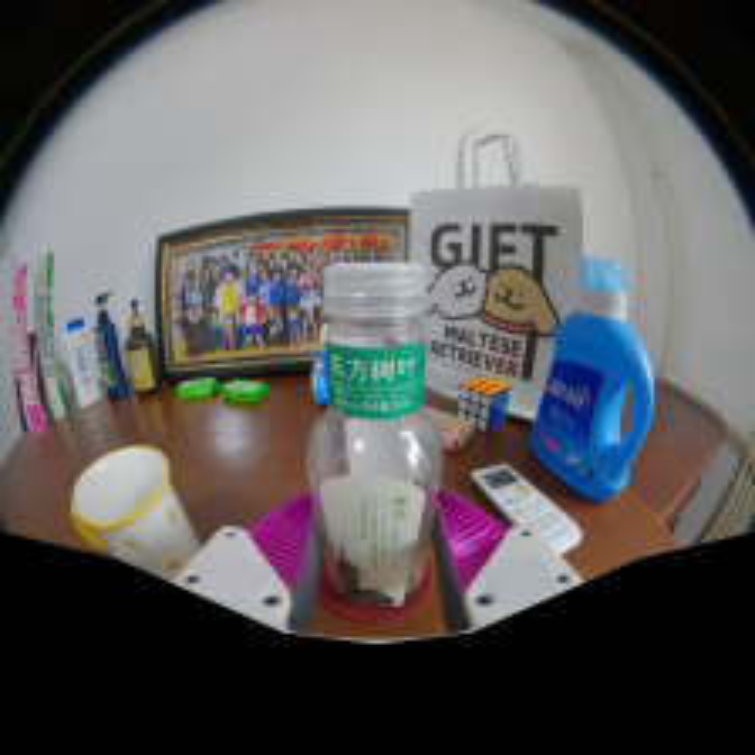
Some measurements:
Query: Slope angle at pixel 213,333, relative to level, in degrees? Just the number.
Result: 80
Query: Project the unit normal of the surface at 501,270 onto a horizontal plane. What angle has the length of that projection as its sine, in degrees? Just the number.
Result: 88
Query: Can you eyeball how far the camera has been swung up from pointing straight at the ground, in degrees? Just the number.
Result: 69
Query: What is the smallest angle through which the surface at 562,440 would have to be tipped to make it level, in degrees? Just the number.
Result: 87
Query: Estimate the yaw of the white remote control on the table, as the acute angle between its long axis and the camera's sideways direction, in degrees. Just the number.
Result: 74
